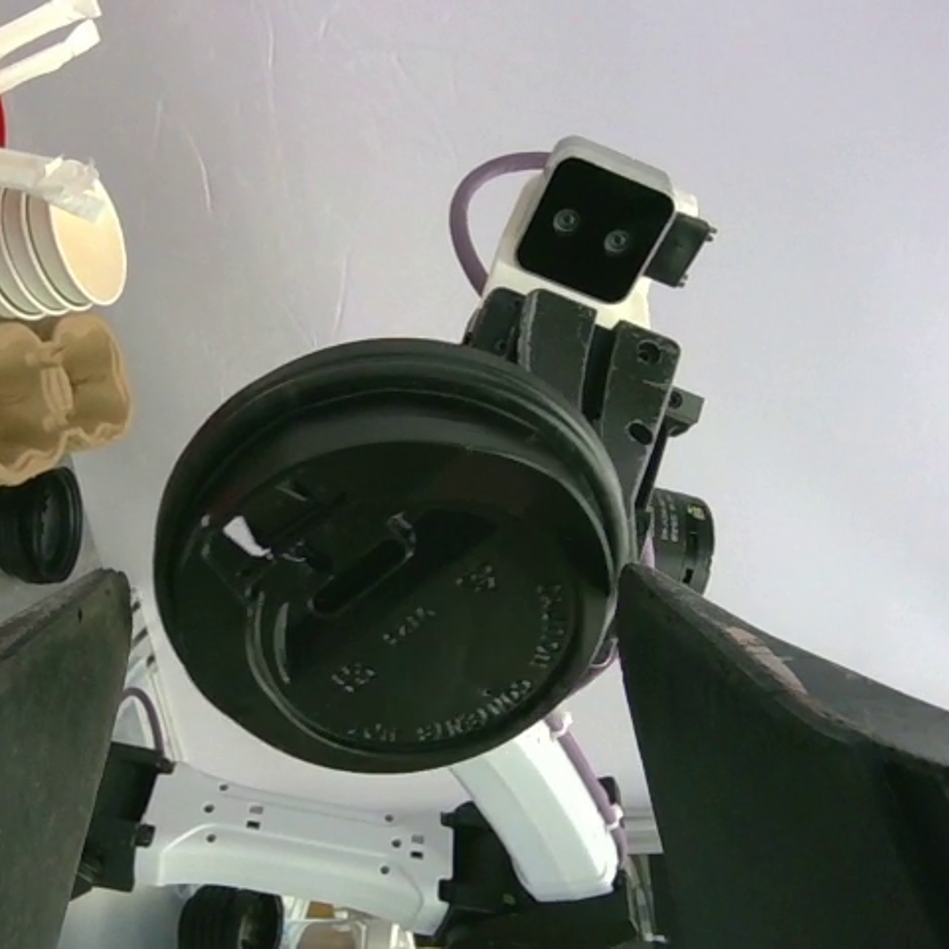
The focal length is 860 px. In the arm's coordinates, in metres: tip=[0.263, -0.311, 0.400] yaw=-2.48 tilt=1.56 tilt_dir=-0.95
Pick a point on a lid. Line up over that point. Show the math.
Lid: at (392, 524)
Spot straight below the gripper: (368, 584)
Gap right in the picture: about -0.009 m (measured in the arm's xy plane; from this camera angle, the point appears right of the landing spot)
Gap up in the picture: about 0.006 m
Picture right, in the arm's axes = (cos(yaw), sin(yaw)) = (cos(-2.48), sin(-2.48)) = (-0.789, -0.614)
Picture up, in the arm's axes = (-sin(yaw), cos(yaw)) = (0.614, -0.789)
Move = gap right * picture right + gap up * picture up = -0.009 * (-0.789, -0.614) + 0.006 * (0.614, -0.789) = (0.011, 0.001) m
Goal = tip + move = (0.263, -0.311) + (0.011, 0.001) = (0.274, -0.310) m
Length of the move = sqrt(0.011^2 + 0.001^2) = 0.011 m
Lined up to begin with (within 0.02 m)? 0.011 < 0.02, so yes
